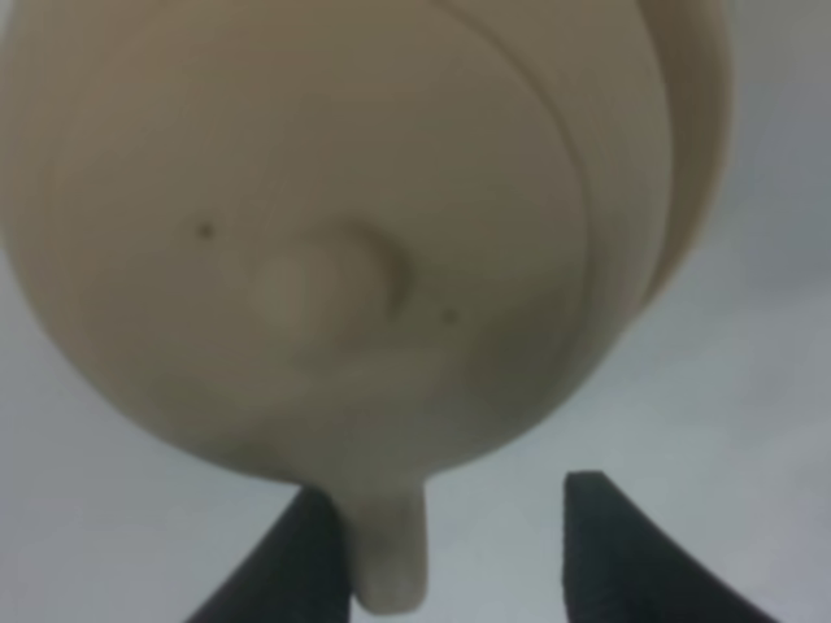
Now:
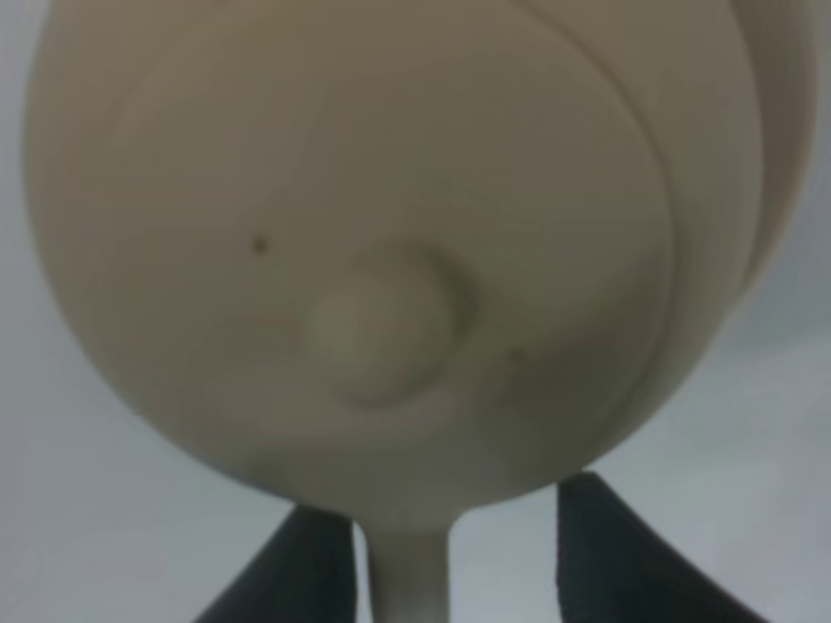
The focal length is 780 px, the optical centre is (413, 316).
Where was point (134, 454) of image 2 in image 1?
[118, 458]
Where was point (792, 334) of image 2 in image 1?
[737, 299]
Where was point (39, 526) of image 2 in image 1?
[32, 534]
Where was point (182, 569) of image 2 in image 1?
[173, 567]
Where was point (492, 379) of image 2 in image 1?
[434, 352]
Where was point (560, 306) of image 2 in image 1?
[491, 279]
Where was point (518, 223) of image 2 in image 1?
[445, 204]
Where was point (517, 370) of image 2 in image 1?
[456, 342]
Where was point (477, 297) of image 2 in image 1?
[413, 276]
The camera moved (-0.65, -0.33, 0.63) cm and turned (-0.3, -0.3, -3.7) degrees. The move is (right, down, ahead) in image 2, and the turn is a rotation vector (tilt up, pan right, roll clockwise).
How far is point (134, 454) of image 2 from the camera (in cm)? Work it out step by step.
Match in image 1: (118, 458)
Lens distortion: small
Without the rotation = (118, 458) rotated by (0.3, 0.3, 3.7) degrees = (115, 434)
Shift in y = 434 - 454 = -20 px
Pixels from centre = 434 - 316 = 118 px
Depth = (focal length * move down - pixels from centre * move ahead) / shift = (780 * (-0.33) - 118 * 0.63) / (-20) = (-257.4 - 74.34) / (-20) = -331.74 / (-20) = 16.6 cm
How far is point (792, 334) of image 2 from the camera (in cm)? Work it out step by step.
Match in image 1: (737, 299)
Lens distortion: small
Without the rotation = (737, 299) rotated by (0.3, 0.3, 3.7) degrees = (742, 316)
Shift in x = 742 - 792 = -50 px
Pixels from centre = 742 - 413 = 329 px
Depth = (focal length * move right - pixels from centre * move ahead) / shift = (780 * (-0.65) - 329 * 0.63) / (-50) = (-507 - 207.27) / (-50) = -714.27 / (-50) = 14.3 cm
